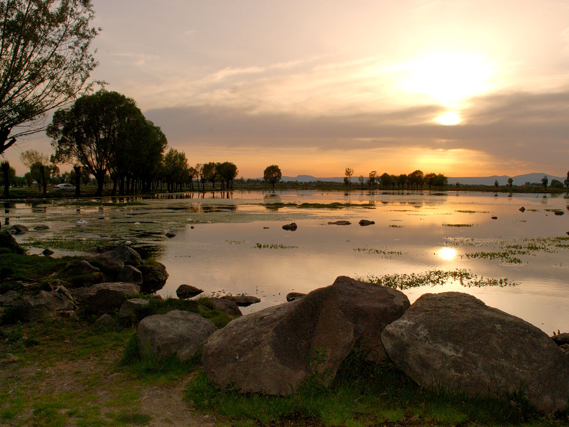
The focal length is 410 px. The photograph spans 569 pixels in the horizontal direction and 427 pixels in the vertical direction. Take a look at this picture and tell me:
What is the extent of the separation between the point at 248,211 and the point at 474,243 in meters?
41.4

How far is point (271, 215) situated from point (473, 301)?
2050 inches

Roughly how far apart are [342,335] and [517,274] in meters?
18.3

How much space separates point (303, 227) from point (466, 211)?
4097 cm

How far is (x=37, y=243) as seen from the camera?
99.0 feet

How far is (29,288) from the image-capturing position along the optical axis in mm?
16063

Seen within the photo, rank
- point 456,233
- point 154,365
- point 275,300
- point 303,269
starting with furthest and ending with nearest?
point 456,233
point 303,269
point 275,300
point 154,365

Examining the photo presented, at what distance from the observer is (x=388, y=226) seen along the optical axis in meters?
47.1

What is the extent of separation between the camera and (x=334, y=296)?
8805mm

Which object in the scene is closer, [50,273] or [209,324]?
[209,324]

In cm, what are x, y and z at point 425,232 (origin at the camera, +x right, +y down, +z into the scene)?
(1494, 196, 4230)

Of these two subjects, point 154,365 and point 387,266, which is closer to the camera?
point 154,365

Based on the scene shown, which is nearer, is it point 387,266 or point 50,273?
point 50,273

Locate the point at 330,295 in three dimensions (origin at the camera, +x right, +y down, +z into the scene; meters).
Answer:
(1.01, 1.78, 8.80)

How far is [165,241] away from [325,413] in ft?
95.5

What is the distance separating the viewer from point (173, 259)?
2692 cm

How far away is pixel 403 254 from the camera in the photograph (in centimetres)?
2905

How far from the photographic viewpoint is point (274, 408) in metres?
7.24

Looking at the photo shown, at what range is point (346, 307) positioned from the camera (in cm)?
971

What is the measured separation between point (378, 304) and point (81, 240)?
29368 millimetres

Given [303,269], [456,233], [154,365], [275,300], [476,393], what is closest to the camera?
[476,393]

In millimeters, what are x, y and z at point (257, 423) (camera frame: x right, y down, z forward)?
(-456, 3569, 6901)

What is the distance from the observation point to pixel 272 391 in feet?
25.1
